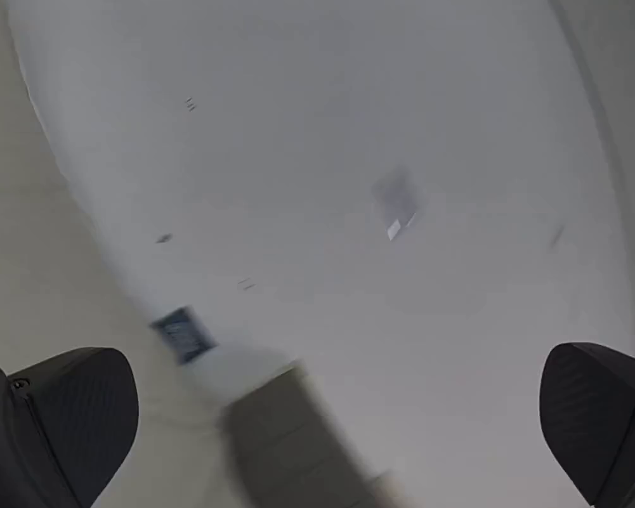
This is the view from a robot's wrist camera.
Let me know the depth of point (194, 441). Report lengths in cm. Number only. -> 90.2
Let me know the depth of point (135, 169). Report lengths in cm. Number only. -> 103.7
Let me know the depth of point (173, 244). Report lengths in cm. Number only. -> 112.0
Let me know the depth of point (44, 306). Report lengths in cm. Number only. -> 54.0
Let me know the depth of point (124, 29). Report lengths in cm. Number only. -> 92.9
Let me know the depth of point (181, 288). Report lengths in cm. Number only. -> 115.3
